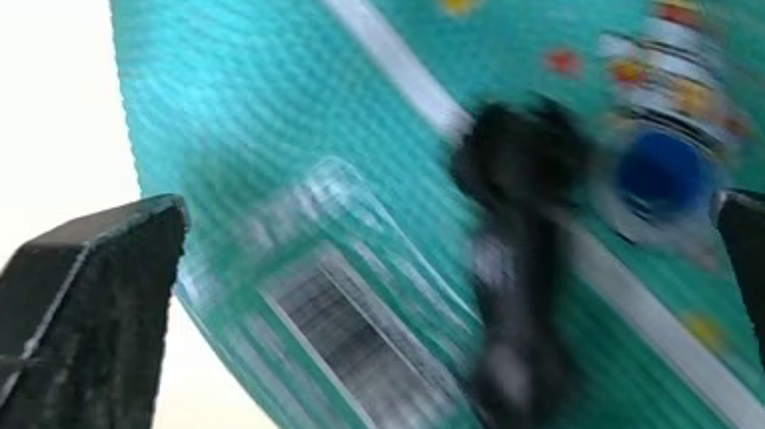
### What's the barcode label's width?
roughly 0.015 metres

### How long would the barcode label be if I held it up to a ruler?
Approximately 0.032 metres.

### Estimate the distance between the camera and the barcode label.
Estimated at 0.120 metres.

